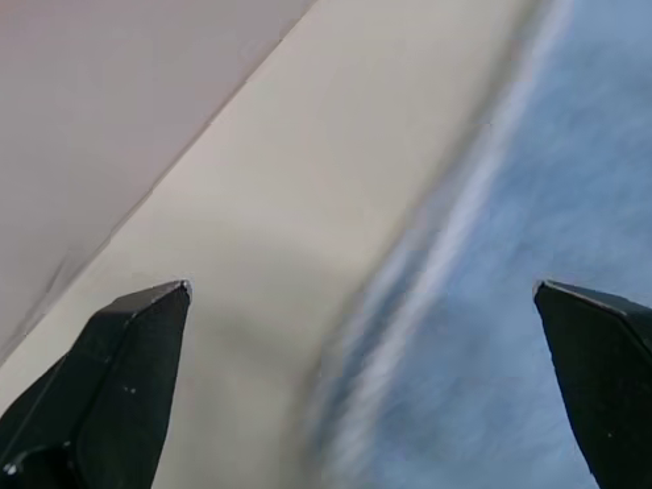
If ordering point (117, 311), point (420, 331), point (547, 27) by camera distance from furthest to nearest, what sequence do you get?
point (547, 27)
point (420, 331)
point (117, 311)

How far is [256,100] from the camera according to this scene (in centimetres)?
23.2

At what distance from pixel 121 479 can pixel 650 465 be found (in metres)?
0.07

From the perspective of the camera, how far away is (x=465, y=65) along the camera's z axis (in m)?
0.21

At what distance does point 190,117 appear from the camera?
0.24 m

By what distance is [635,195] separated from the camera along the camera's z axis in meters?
0.17

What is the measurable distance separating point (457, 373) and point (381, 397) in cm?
2.4

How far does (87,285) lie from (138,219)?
0.107ft

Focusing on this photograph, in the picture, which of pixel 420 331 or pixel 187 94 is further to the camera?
pixel 187 94

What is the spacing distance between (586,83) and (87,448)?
19.9cm

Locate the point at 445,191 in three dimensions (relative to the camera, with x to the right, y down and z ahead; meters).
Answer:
(0.042, -0.018, 0.184)

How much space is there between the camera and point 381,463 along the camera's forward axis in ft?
0.47

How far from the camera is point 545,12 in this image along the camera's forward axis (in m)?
0.22

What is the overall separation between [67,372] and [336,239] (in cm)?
12.8

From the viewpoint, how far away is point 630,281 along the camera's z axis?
0.506 ft

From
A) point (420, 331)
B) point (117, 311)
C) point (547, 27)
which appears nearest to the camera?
point (117, 311)

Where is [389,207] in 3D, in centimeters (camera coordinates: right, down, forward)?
(2.2, -1.3, 18.8)

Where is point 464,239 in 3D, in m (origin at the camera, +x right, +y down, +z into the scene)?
(0.046, -0.002, 0.173)

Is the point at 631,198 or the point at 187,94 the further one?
the point at 187,94

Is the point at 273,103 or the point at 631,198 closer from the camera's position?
the point at 631,198

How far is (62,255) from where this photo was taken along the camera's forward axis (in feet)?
0.70

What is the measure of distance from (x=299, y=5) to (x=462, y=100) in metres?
0.11

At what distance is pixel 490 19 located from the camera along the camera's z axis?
0.732 ft
